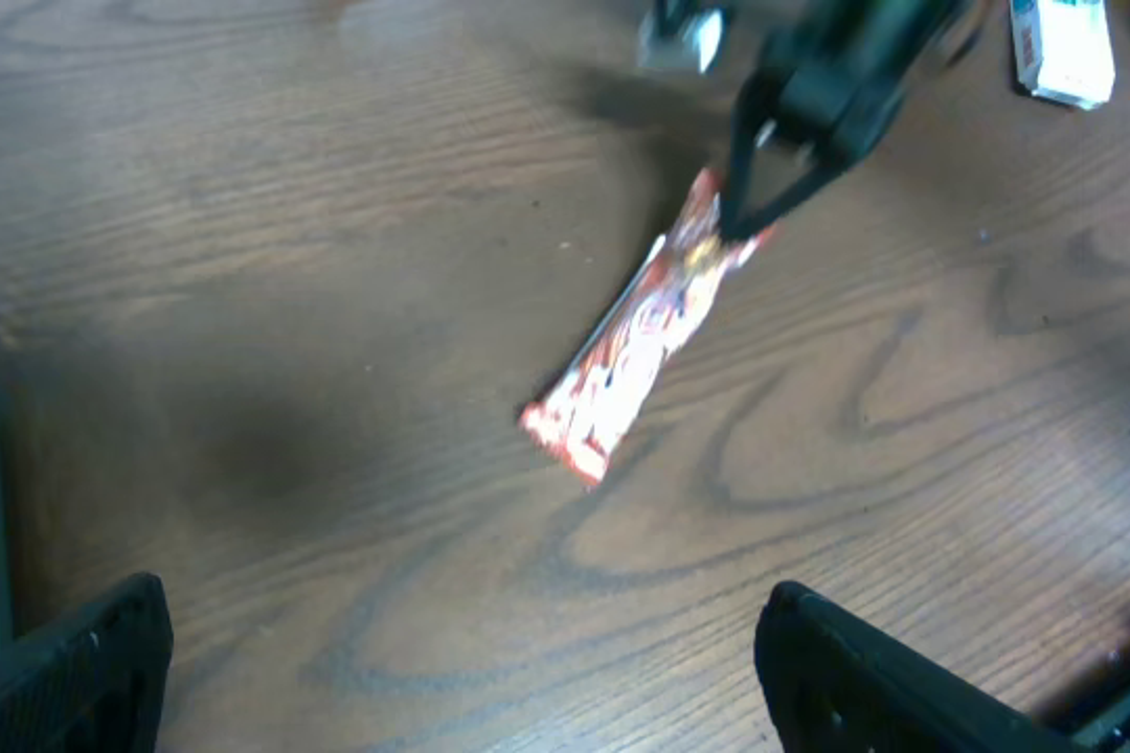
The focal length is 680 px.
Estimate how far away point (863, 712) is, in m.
0.072
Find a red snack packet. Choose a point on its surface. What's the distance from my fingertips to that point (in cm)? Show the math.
Where the fingertips would meet: at (460, 618), depth: about 9.5 cm
Red snack packet: at (580, 419), depth: about 36.5 cm
Forward = object depth - fingertip depth = 36.5 - 9.5 = 27.0 cm
Right of the fingertips: about 6.2 cm
Down from the fingertips: about -1.1 cm
Straight-line distance = sqrt(forward^2 + right^2 + down^2) = sqrt(27.0^2 + 6.2^2 + (-1.1)^2) = 27.7 cm
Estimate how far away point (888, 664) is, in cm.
6.9
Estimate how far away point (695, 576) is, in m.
0.341
